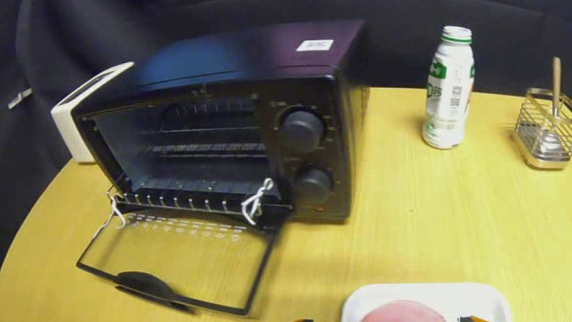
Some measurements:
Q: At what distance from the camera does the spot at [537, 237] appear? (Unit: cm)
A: The spot at [537, 237] sits about 25.5 cm away.
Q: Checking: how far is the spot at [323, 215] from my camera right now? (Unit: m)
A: Approximately 0.341 m.
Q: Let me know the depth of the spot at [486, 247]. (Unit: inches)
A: I'd estimate 10.5 in.
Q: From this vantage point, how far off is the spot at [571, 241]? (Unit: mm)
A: It's 232 mm away.
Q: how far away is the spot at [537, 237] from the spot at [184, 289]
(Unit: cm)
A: I'd say 41.1 cm.
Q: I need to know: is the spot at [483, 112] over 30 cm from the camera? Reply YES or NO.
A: YES
